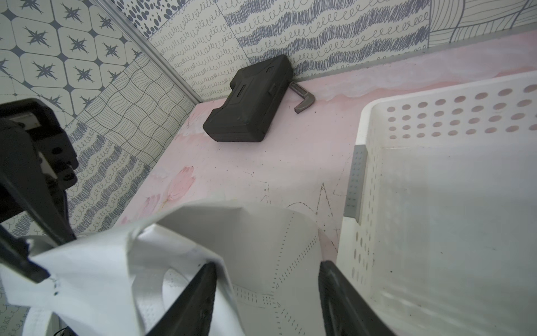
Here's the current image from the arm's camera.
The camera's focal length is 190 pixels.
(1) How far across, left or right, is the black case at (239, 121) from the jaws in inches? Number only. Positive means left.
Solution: 2.5
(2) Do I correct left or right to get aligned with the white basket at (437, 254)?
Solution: right
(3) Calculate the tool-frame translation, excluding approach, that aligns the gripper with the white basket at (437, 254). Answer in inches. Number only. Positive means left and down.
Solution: -6.9, 3.0
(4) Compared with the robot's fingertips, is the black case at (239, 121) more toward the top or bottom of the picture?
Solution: top
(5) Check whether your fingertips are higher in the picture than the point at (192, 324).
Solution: yes
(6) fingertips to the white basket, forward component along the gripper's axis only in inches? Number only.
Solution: 2.9
